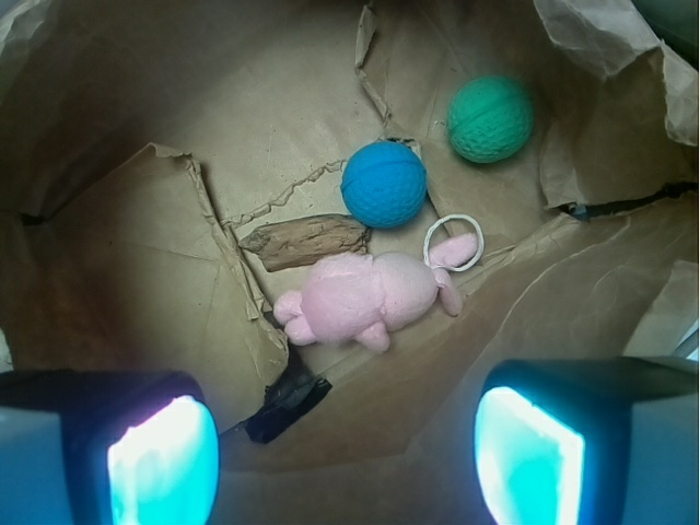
**Question:** distance between the spot at pixel (640,188) and the spot at pixel (84,284) in centimeters? Use a full sentence.
**Answer:** The Euclidean distance from the spot at pixel (640,188) to the spot at pixel (84,284) measures 25.8 cm.

**Question:** I want to know how far the spot at pixel (41,162) is from the camera. (in centimeters) Use a full sentence.
**Answer:** From the viewpoint of this photo, the spot at pixel (41,162) is 16.4 cm away.

**Question:** What distance separates the spot at pixel (84,284) from the camera in centimeters? Use a full sentence.
**Answer:** Seen from the camera, the spot at pixel (84,284) lies at a depth of 19.1 cm.

**Question:** What's the length of the vector from the spot at pixel (467,298) to the spot at pixel (421,58) in centimeters? Use a full sentence.
**Answer:** Between the spot at pixel (467,298) and the spot at pixel (421,58), the distance is 12.6 cm.

